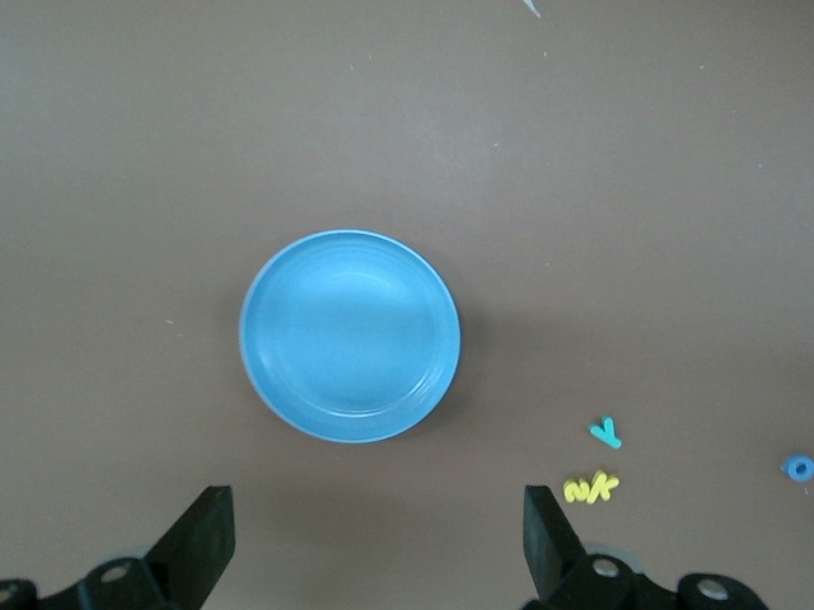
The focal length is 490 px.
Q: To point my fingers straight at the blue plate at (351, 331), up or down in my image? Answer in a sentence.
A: To point right at the blue plate, the image-frame shift for the gripper is up.
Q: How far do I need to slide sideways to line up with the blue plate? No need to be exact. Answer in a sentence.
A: The lateral move that lines the hand up with the blue plate is 0.05 m to the left.
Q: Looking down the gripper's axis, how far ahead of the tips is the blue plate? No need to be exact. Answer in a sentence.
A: The forward distance from the fingertips along the gripper's pointing direction to the blue plate is 0.30 m.
